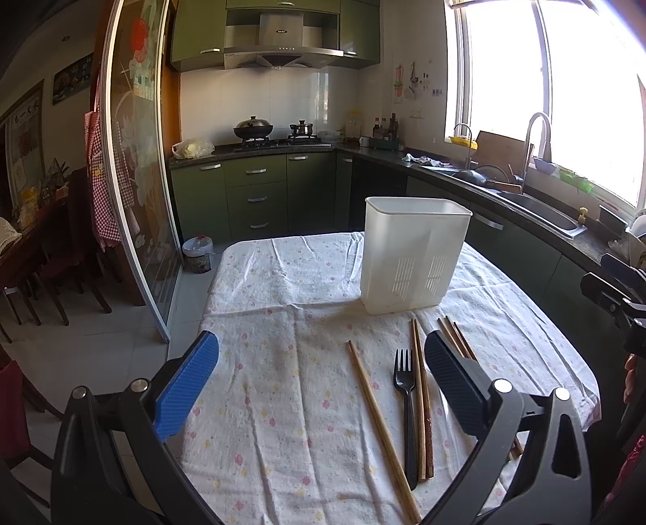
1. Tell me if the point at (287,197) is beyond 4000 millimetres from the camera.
no
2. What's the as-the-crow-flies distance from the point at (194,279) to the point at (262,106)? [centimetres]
about 160.9 centimetres
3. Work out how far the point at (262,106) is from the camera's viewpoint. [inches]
about 74.3 inches
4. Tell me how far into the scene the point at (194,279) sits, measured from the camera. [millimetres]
about 1620 millimetres
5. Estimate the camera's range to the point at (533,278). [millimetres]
about 565 millimetres
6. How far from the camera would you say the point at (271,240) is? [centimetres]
about 55.9 centimetres
